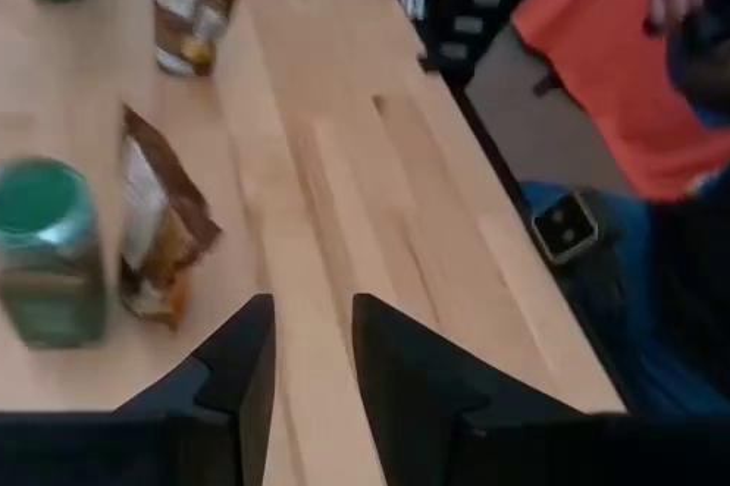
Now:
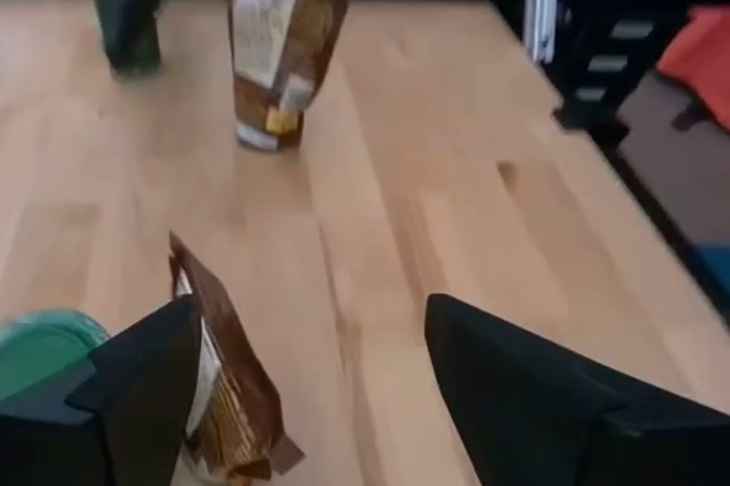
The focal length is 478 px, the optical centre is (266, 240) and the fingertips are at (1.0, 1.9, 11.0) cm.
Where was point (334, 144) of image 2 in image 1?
[241, 73]
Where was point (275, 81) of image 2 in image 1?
[193, 13]
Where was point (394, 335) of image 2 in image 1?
[289, 220]
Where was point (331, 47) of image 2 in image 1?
out of view
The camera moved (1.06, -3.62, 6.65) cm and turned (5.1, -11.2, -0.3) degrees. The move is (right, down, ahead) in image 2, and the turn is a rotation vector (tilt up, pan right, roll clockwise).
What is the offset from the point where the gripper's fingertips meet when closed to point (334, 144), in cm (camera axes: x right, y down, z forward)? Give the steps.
In image 1: (241, 73)
Lens distortion: small
Without the rotation = (241, 73) rotated by (-5.1, 11.2, 0.3) degrees = (335, 118)
Parallax in y = 118 − 144 = -26 px
Pixels from centre = 118 − 240 = -122 px
Depth = (focal length × move down − pixels from centre × move ahead) / parallax = (478 × (-3.62) − (-122) × 6.65) / (-26) = (-1730.36 − (-811.3)) / (-26) = -919.06 / (-26) = 35.3 cm
Right of the camera = (x − centre x) × depth / focal length = (334 − 266) × 35.3 / 478 = 5.0 cm
Down from the camera = (y − centre y) × depth / focal length = (144 − 240) × 35.3 / 478 = -7.1 cm
From the fingertips = (right, down, depth) − fingertips = (5.0, -7.1, 35.3) − (1.0, 1.9, 11.0) = (4.0, -9.0, 24.3) cm
Between the fingers? no
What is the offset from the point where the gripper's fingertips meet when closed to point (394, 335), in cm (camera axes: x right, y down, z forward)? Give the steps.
In image 1: (289, 220)
Lens distortion: small
Without the rotation = (289, 220) rotated by (-5.1, 11.2, 0.3) degrees = (385, 263)
Parallax in y = 263 − 335 = -72 px
Pixels from centre = 263 − 240 = 23 px
Depth = (focal length × move down − pixels from centre × move ahead) / parallax = (478 × (-3.62) − 23 × 6.65) / (-72) = (-1730.36 − 152.95) / (-72) = -1883.31 / (-72) = 26.2 cm
Right of the camera = (x − centre x) × depth / focal length = (394 − 266) × 26.2 / 478 = 7.0 cm
Down from the camera = (y − centre y) × depth / focal length = (335 − 240) × 26.2 / 478 = 5.2 cm
From the fingertips = (right, down, depth) − fingertips = (7.0, 5.2, 26.2) − (1.0, 1.9, 11.0) = (6.0, 3.3, 15.2) cm
Between the fingers? no
